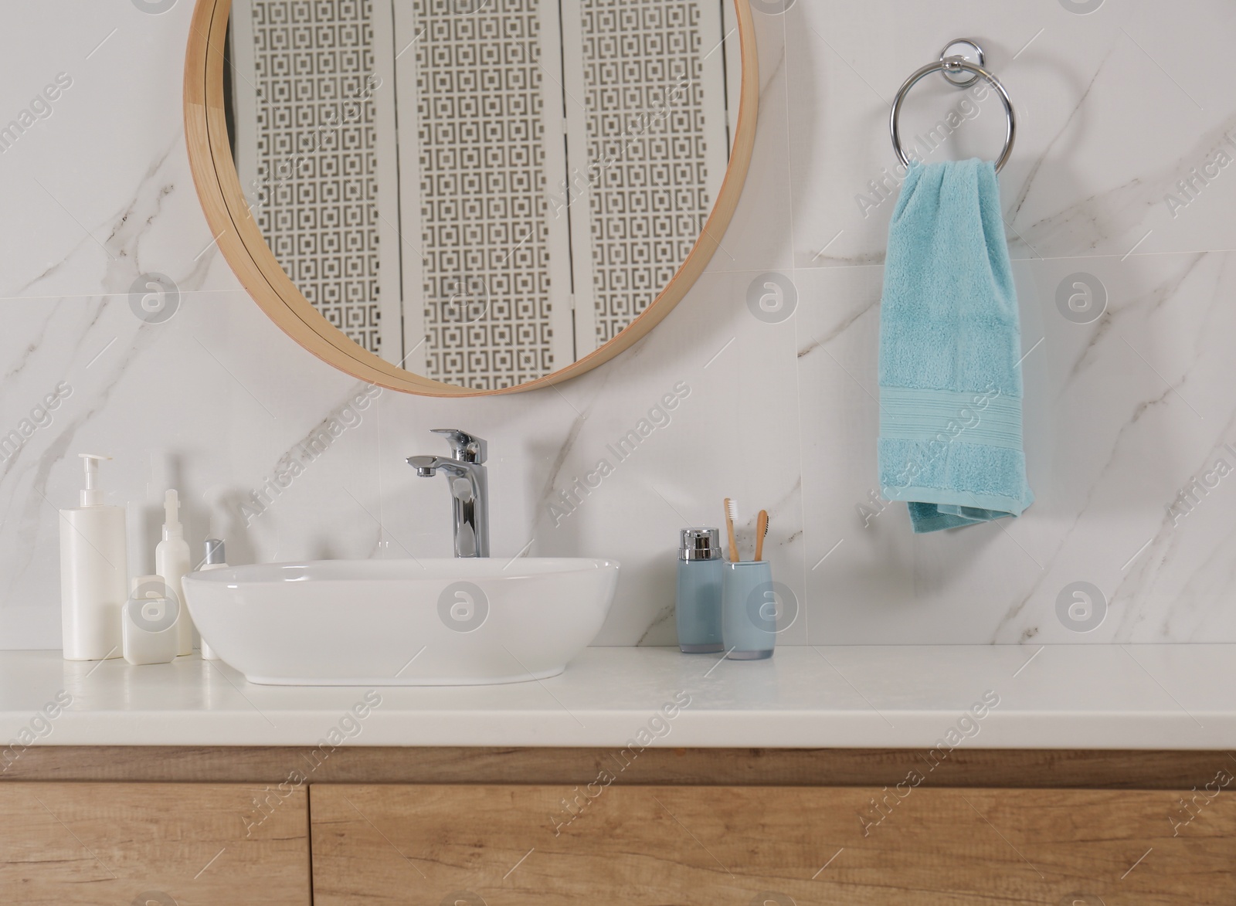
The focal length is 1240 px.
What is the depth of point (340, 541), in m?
1.557
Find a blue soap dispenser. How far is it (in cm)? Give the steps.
Pixel: (698, 591)
Opposite edges: (698, 653), (700, 528)
Apparent size = √((700 − 698)² + (653 − 528)²) = 125 px
Real size ≈ 14.2 cm
Depth = focal length × real size ÷ apparent size = 1240 × 14.2 ÷ 125 = 140.9 cm
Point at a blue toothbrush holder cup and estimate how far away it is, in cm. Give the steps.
Pixel: (748, 609)
Opposite edges: (747, 560), (749, 659)
Apparent size = √((749 − 747)² + (659 − 560)²) = 99 px
Real size ≈ 10.8 cm
Depth = focal length × real size ÷ apparent size = 1240 × 10.8 ÷ 99 = 135.3 cm
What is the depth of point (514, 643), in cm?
123.7
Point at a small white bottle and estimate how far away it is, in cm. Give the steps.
Pixel: (93, 572)
Opposite edges: (90, 659), (93, 454)
Apparent size = √((93 − 90)² + (659 − 454)²) = 205 px
Real size ≈ 24.3 cm
Depth = focal length × real size ÷ apparent size = 1240 × 24.3 ÷ 205 = 147.0 cm
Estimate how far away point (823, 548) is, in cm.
148.2
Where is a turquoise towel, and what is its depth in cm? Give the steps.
Pixel: (949, 352)
Opposite edges: (945, 164), (953, 527)
Apparent size = √((953 − 945)² + (527 − 164)²) = 363 px
Real size ≈ 40.3 cm
Depth = focal length × real size ÷ apparent size = 1240 × 40.3 ÷ 363 = 137.7 cm
